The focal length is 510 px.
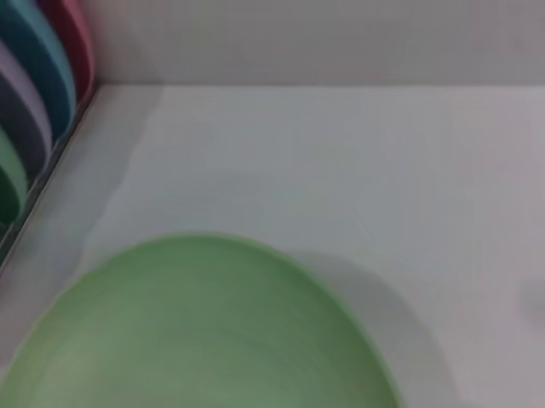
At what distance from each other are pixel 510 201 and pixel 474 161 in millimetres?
34

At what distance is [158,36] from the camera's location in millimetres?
385

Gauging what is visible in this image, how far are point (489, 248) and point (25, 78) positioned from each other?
0.29 metres

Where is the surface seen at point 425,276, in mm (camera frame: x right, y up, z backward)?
(82, -40, -287)

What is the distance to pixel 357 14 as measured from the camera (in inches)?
13.17

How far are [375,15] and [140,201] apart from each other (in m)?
0.20

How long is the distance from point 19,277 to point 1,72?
14.5cm

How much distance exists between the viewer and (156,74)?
1.388 ft

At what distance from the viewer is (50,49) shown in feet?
1.03

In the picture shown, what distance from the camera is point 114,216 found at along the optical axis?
36.8 centimetres

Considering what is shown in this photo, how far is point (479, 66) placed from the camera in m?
0.34

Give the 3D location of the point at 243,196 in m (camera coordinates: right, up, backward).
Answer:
(-0.024, 0.006, -0.349)

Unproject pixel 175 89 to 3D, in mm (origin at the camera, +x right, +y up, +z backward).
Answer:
(-84, 95, -425)

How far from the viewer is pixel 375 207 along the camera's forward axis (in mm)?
319

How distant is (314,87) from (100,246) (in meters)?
0.19

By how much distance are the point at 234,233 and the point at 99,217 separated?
10.7cm

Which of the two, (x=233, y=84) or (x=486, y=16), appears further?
(x=233, y=84)

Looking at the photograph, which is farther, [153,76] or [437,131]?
[153,76]

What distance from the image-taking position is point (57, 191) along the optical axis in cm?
39.5

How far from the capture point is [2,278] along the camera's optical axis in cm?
36.4
